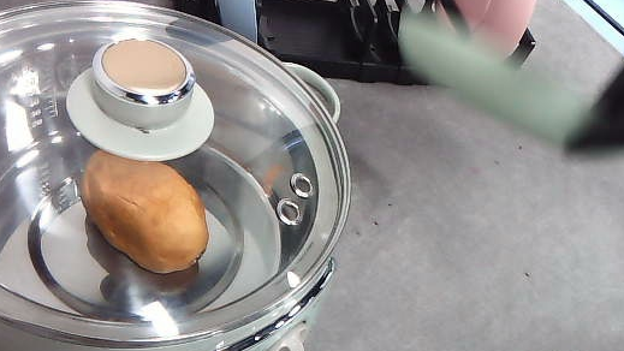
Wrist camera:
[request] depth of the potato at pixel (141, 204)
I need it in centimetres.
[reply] Approximately 33.2 centimetres
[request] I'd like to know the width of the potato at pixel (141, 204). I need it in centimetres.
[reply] Approximately 6.2 centimetres
